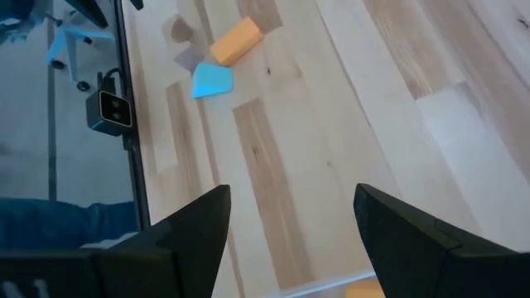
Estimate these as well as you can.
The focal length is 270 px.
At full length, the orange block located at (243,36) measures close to 2.4 inches.
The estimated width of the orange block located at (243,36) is 1.2 inches.
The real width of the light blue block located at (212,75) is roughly 1.8 inches.
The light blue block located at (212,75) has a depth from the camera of 12.5 inches.
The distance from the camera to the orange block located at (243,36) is 12.4 inches.
